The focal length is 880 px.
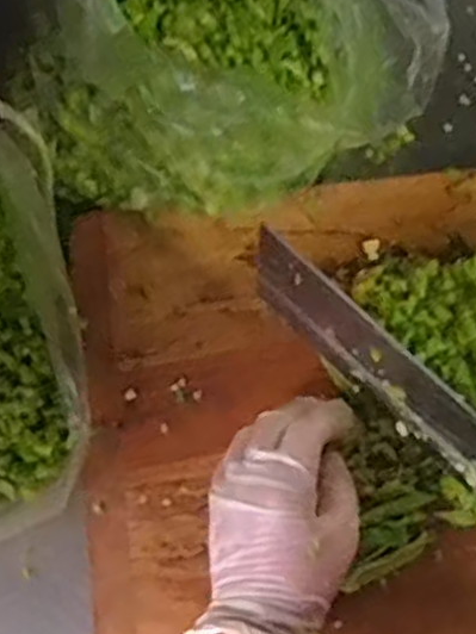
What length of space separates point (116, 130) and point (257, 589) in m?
0.310

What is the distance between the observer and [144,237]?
23.03 inches

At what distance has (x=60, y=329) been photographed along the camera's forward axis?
53.2 cm

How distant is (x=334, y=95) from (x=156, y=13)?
0.122 meters

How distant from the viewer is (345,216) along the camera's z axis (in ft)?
1.946

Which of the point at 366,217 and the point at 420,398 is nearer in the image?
the point at 420,398

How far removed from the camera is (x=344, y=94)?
586 mm

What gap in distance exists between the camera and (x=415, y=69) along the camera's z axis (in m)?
0.533

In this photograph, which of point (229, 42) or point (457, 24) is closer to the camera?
point (229, 42)

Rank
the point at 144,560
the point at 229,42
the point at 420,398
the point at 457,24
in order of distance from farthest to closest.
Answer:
the point at 457,24
the point at 229,42
the point at 144,560
the point at 420,398

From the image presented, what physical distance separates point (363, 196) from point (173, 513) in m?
0.243

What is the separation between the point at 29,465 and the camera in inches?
21.34

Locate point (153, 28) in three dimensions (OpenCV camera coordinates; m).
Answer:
(-0.051, -0.175, 0.561)

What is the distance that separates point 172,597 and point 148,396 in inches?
5.00

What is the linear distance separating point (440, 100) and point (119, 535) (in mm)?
381

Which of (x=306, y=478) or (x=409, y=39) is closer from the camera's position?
(x=306, y=478)

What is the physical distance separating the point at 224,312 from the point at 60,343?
0.106m

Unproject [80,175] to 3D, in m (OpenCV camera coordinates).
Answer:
(-0.102, -0.091, 0.588)

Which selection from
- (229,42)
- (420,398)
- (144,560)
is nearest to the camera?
(420,398)

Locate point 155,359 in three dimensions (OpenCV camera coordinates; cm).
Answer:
(-5.3, 2.8, 56.3)

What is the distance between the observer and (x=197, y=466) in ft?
1.770

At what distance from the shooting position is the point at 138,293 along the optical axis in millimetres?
577

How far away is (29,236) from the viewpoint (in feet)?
1.763
